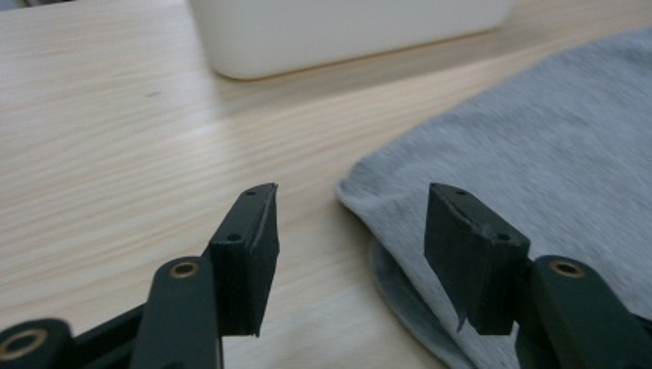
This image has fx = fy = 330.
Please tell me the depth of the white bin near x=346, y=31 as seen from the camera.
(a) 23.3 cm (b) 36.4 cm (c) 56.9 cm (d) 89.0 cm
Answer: (a) 23.3 cm
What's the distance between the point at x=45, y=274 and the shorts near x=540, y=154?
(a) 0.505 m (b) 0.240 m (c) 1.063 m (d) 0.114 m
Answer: (b) 0.240 m
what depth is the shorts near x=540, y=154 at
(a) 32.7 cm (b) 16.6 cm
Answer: (b) 16.6 cm
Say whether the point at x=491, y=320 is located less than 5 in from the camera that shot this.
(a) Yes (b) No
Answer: (a) Yes
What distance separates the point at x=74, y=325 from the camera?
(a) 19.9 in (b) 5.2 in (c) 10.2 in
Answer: (b) 5.2 in
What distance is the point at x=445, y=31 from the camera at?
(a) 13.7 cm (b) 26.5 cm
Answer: (b) 26.5 cm
